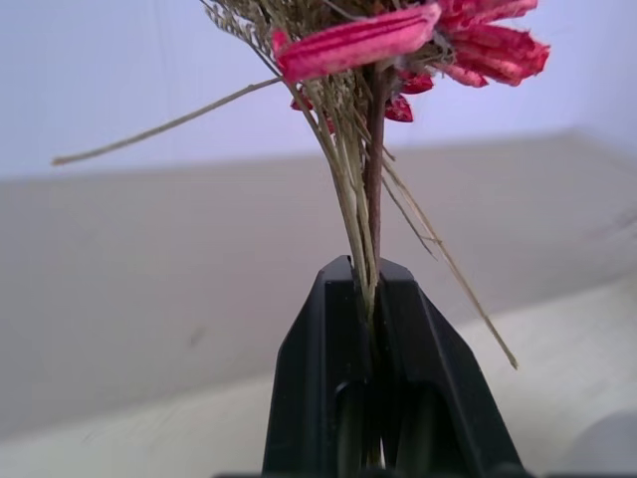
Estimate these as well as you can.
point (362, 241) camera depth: 7.9 centimeters.
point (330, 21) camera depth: 8.7 centimeters.
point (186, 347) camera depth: 31.3 centimeters.
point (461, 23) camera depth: 8.0 centimeters.
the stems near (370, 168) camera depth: 8.1 centimeters.
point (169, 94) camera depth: 50.2 centimeters.
